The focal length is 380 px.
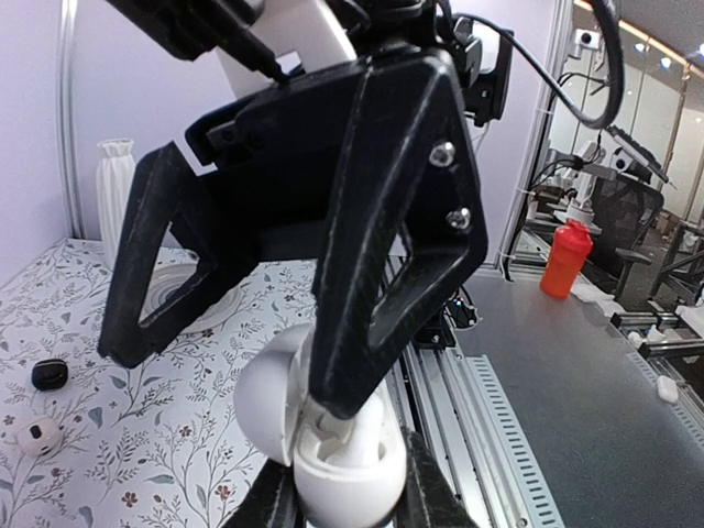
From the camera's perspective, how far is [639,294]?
2530 mm

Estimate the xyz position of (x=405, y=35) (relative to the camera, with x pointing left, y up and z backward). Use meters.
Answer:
(-0.031, 0.120, -0.176)

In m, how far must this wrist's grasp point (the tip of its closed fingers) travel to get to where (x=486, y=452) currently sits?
0.375

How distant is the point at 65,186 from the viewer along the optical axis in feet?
2.231

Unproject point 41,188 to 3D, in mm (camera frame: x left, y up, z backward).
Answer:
(648, 148, -599)

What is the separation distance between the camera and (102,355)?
0.095 metres

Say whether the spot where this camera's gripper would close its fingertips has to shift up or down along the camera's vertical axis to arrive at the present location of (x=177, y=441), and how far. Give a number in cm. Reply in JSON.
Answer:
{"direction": "down", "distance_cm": 14.7}

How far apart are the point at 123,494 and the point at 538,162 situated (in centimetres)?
89.2

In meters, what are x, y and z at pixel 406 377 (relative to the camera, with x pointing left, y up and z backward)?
(-0.081, -0.165, -0.499)

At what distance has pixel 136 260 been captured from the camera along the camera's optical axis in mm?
106

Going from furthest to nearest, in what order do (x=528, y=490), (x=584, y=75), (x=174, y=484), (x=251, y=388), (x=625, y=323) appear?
(x=625, y=323) → (x=584, y=75) → (x=528, y=490) → (x=174, y=484) → (x=251, y=388)

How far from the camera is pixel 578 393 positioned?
1.577ft

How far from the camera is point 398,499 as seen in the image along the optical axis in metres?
0.069

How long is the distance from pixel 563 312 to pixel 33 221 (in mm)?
1130

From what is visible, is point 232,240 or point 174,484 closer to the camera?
point 232,240

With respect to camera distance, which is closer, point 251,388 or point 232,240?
point 251,388

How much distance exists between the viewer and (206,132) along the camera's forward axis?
140 mm

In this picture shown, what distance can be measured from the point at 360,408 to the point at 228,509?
1.056 feet

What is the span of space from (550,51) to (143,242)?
82.9 cm

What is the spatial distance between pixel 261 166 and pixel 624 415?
24.09 inches

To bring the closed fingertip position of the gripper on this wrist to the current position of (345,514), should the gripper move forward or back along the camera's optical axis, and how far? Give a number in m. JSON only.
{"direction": "back", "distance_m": 0.034}

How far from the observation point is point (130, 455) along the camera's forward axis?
12.31 inches

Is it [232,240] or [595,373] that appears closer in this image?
[232,240]

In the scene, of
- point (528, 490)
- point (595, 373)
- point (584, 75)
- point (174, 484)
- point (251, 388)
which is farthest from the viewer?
point (584, 75)

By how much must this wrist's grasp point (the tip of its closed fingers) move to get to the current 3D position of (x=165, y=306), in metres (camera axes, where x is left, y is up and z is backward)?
(0.064, 0.035, -0.026)

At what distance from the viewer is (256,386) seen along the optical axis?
0.073 m

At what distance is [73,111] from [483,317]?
957mm
